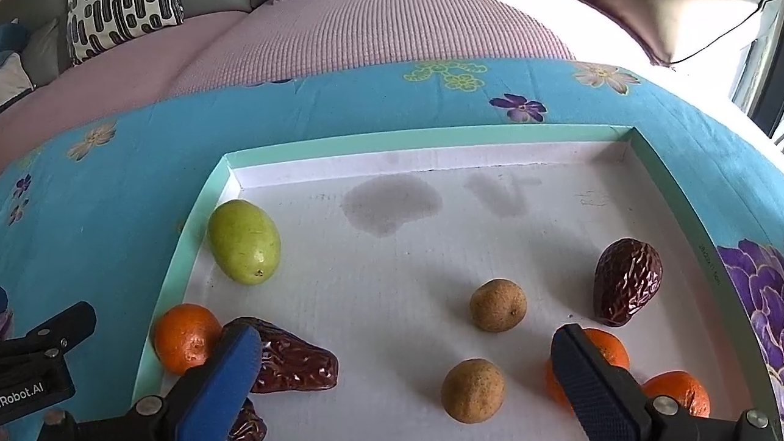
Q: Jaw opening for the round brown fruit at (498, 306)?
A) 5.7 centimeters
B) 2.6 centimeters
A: B) 2.6 centimeters
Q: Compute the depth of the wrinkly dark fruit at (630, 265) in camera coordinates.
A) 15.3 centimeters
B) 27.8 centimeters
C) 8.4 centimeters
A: A) 15.3 centimeters
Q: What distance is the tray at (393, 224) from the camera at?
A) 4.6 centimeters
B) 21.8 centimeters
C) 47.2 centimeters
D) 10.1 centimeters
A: B) 21.8 centimeters
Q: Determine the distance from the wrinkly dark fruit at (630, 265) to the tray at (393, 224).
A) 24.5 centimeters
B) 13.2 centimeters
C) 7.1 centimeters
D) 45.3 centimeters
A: B) 13.2 centimeters
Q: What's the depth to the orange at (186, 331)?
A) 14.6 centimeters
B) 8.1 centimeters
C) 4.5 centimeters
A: A) 14.6 centimeters
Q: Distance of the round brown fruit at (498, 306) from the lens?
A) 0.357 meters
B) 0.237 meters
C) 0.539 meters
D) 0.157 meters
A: D) 0.157 meters
